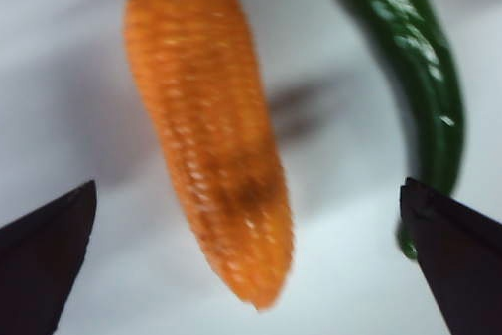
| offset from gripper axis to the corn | 0.8 inches left / 1.6 inches up |
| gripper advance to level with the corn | 1.4 inches |
